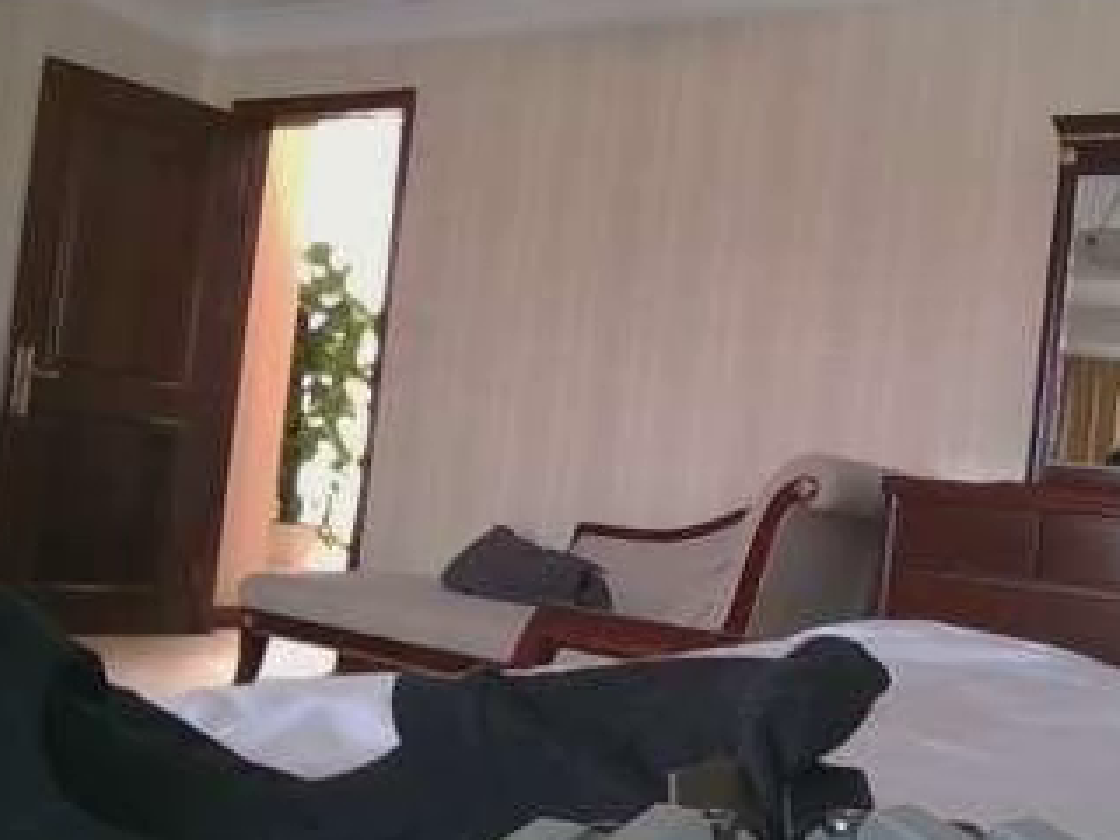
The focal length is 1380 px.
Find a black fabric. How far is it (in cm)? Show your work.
Pixel: (505, 568)
Edge pixels: (459, 555), (604, 579)
Apparent span = sqrt((604 - 459)**2 + (579 - 555)**2) = 147 px
True span ~ 45.1 cm
Depth = focal length * true span / apparent span = 1380 * 45.1 / 147 = 423.4 cm
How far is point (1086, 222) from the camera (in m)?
3.616
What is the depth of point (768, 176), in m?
4.160
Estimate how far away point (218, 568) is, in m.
5.330
